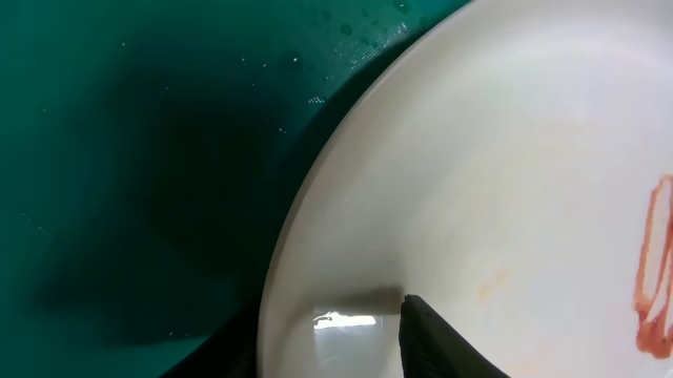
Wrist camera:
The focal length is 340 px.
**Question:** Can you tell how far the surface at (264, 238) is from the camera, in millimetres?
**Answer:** Roughly 94 millimetres

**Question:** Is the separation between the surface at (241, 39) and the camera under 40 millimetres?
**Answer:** No

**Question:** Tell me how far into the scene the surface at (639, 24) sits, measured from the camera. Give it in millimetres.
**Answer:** Roughly 97 millimetres

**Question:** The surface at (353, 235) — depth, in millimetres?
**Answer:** Roughly 93 millimetres

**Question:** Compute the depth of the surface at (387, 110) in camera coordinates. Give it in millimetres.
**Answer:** Roughly 88 millimetres

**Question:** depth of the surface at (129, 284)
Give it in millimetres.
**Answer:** Roughly 90 millimetres

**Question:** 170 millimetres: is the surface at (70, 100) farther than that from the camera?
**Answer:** No

